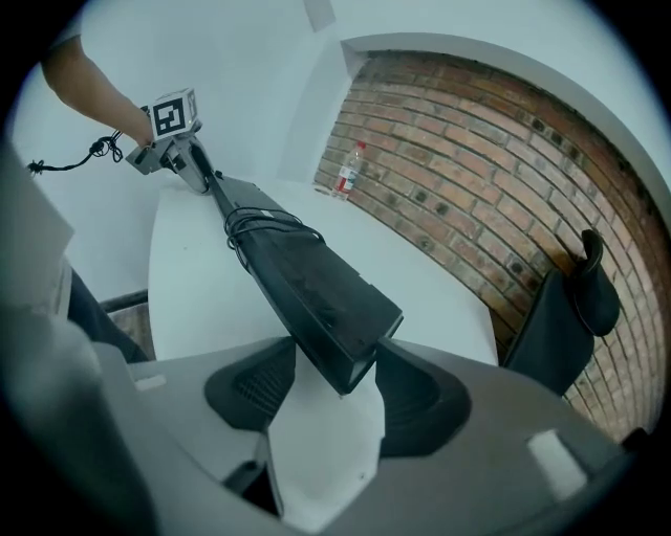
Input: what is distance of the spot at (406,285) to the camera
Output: 28 cm
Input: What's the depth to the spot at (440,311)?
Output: 25 cm
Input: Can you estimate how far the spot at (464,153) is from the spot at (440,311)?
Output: 46 cm
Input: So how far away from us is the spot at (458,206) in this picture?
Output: 39 cm
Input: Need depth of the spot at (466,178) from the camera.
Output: 35 cm
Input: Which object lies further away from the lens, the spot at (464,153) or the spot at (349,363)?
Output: the spot at (464,153)
